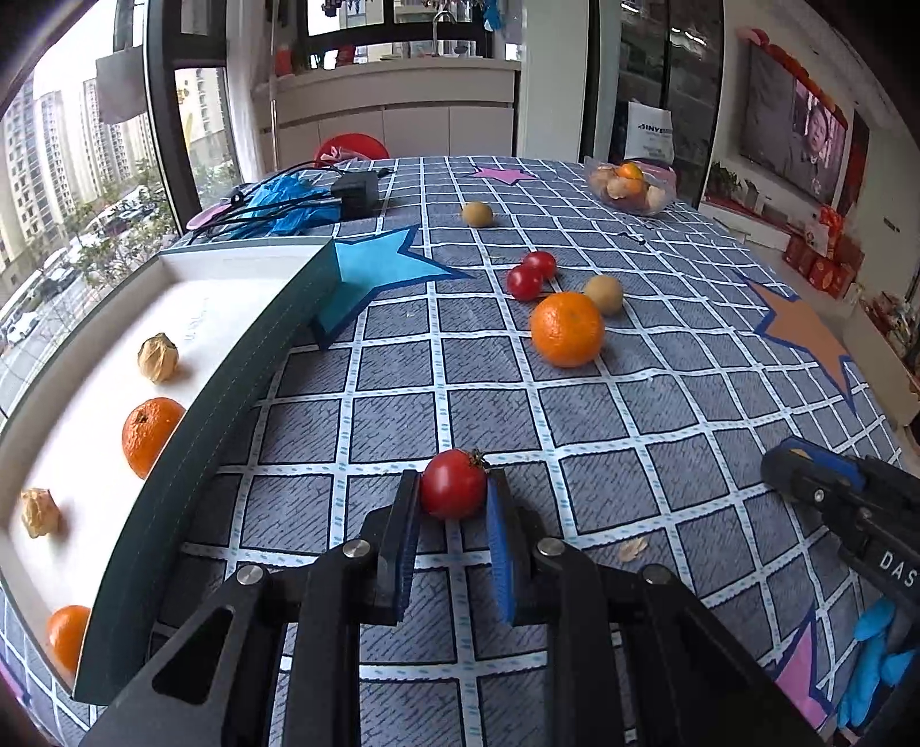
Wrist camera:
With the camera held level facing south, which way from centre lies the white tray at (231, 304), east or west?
east

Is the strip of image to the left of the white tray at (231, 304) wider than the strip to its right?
no

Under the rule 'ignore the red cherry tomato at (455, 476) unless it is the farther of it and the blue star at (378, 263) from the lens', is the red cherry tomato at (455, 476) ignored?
yes

